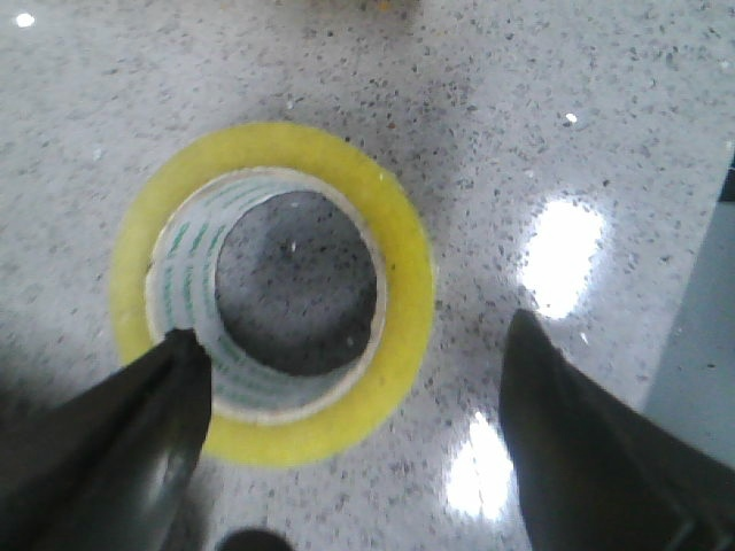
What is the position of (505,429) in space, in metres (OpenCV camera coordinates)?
(0.027, 0.036, 0.113)

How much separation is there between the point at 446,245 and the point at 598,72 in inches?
3.36

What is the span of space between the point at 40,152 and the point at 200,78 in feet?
0.263

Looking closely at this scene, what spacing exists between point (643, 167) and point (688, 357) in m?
0.071

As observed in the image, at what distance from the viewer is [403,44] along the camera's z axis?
0.734ft

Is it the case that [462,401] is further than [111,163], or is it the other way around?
[111,163]

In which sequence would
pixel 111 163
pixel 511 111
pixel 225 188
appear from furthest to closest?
pixel 111 163
pixel 511 111
pixel 225 188

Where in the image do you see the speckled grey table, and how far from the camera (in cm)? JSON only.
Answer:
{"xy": [550, 103], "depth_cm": 21.4}

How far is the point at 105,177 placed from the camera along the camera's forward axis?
245 mm

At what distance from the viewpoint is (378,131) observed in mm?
225

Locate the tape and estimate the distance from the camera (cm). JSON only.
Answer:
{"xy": [273, 294], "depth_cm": 23.3}

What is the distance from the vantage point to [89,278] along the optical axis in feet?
0.809

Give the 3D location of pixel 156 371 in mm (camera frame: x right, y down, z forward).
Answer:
(-34, 20, 91)

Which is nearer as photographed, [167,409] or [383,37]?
[167,409]

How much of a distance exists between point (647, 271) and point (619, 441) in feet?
0.496

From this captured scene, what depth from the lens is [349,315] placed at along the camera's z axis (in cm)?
22.8

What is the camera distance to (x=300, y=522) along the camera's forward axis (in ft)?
0.758

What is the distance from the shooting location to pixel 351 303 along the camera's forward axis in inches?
8.95

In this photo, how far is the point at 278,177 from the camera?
0.608ft
